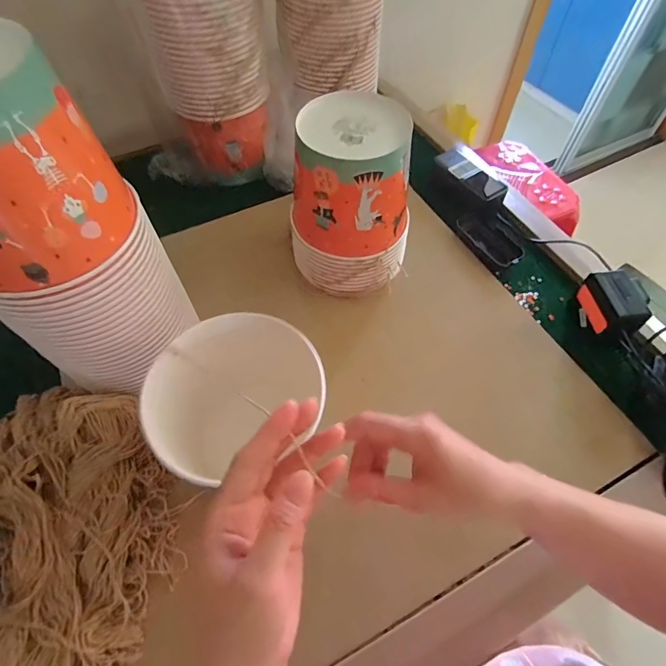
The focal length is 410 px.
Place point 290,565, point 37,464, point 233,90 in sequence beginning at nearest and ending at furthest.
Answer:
point 290,565
point 37,464
point 233,90

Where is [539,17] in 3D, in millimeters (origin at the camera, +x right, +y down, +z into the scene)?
(568, -868, 1125)

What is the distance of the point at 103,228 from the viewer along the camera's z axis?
0.329 meters

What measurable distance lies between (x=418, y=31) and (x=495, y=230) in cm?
100.5

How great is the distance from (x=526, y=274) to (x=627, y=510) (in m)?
0.381

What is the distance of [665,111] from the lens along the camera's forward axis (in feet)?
6.744

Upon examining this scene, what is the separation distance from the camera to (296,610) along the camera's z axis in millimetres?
241

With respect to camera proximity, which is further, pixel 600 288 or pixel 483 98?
pixel 483 98

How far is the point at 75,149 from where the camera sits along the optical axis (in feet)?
0.962

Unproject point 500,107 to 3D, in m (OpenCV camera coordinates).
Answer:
(0.538, -0.724, 1.317)

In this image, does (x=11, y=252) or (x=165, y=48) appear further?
(x=165, y=48)

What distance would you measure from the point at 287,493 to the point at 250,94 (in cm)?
59.8

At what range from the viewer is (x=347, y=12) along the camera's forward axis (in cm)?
58.9

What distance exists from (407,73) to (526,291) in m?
1.111

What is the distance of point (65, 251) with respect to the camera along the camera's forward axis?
1.024ft

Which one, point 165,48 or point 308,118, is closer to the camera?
point 308,118

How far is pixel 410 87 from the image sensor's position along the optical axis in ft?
4.563

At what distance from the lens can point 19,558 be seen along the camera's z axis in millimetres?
370

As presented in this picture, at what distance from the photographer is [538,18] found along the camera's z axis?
112.6 centimetres

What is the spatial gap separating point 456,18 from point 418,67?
17.2cm

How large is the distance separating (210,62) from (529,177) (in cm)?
76.8

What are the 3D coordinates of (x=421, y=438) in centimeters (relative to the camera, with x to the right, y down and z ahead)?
(5.8, 6.9, 26.9)

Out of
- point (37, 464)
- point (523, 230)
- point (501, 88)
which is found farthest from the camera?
point (501, 88)
